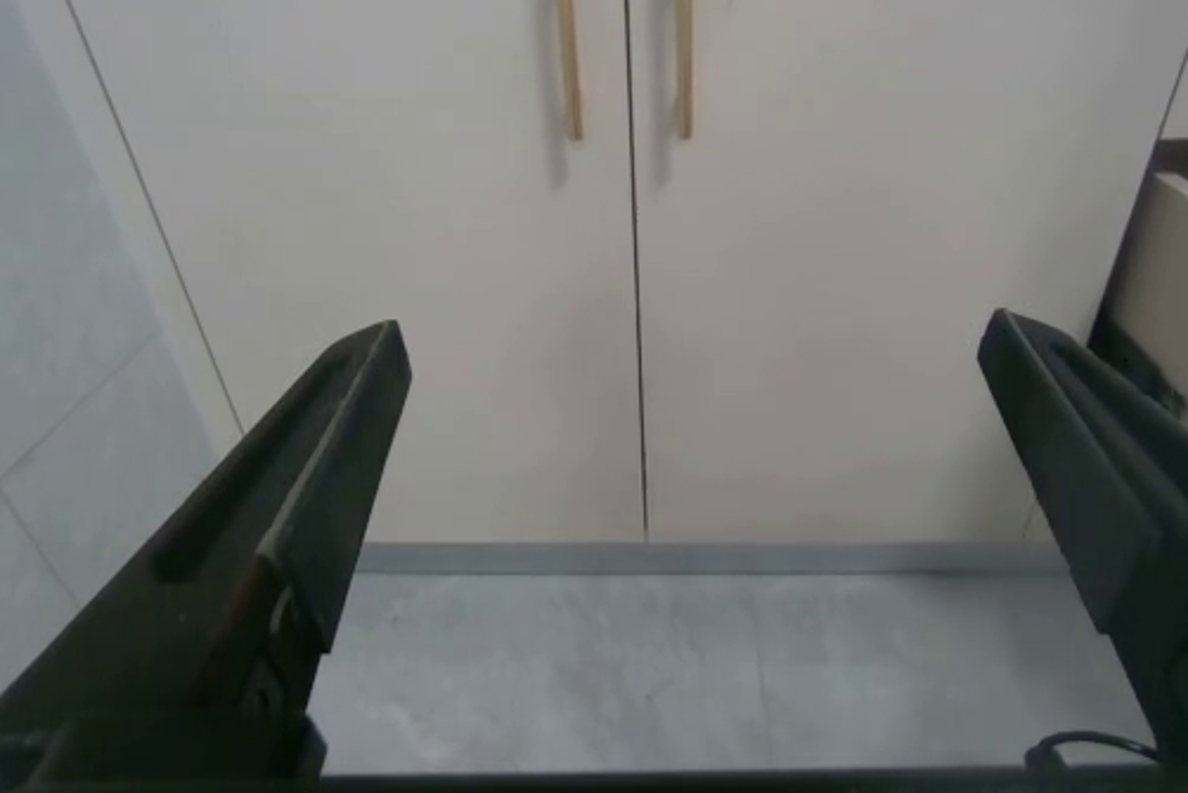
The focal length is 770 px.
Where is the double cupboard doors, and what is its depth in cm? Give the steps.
Position in the image: (644, 223)
Opposite edges: (169, 241), (1118, 241)
Apparent size = 1118 - 169 = 949 px
Real size ≈ 76.9 cm
Depth = focal length * real size / apparent size = 770 * 76.9 / 949 = 62.4 cm
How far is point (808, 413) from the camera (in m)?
0.731
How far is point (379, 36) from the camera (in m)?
0.529
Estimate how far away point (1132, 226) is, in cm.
62.5
